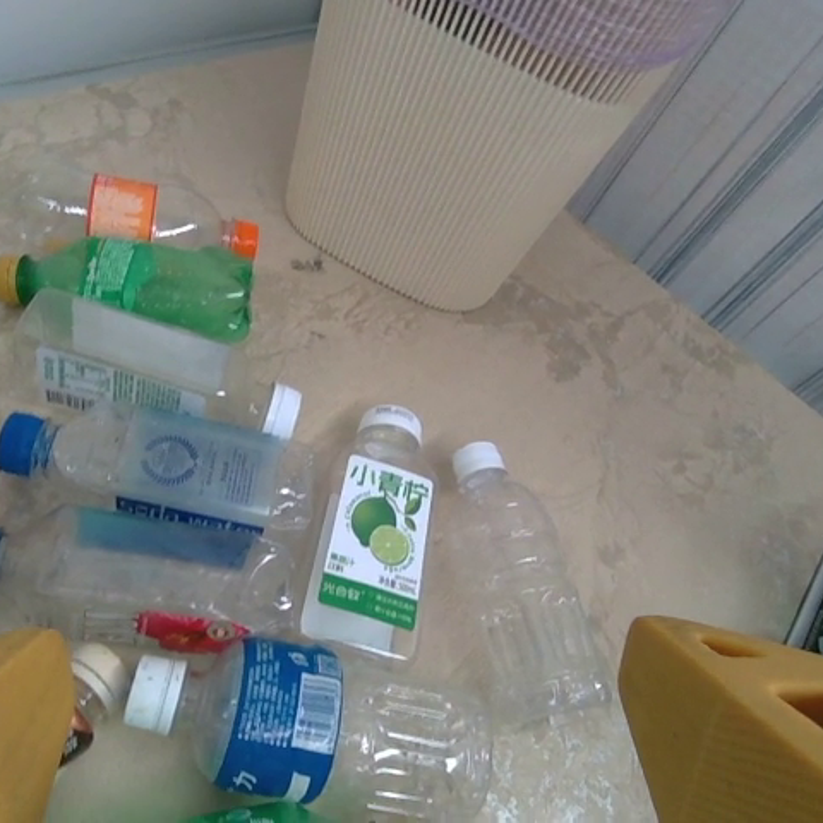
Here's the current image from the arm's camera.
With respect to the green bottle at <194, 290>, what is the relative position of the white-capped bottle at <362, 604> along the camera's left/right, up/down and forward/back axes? 10.0 centimeters right; 17.1 centimeters down; 7.0 centimeters back
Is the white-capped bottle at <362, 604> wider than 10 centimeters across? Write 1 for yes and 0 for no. 0
